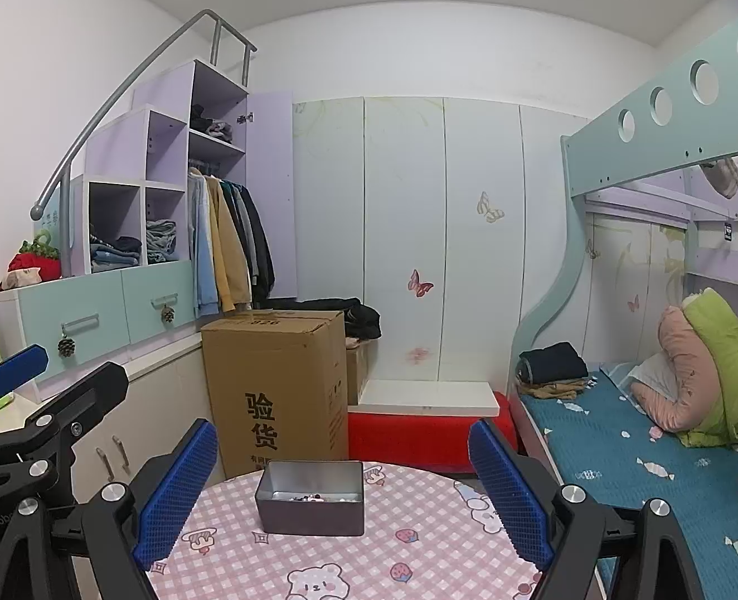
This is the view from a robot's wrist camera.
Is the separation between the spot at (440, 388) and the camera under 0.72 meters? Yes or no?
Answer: no
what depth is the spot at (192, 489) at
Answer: 0.08 meters
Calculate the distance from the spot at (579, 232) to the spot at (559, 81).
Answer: 0.88 meters
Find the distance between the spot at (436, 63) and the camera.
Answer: 1.51 meters
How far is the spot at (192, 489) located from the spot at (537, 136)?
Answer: 1.91 meters
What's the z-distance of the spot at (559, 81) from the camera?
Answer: 1.41 meters
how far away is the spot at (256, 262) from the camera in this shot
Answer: 1.53 meters
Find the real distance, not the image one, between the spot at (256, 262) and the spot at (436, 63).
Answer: 1.41 meters
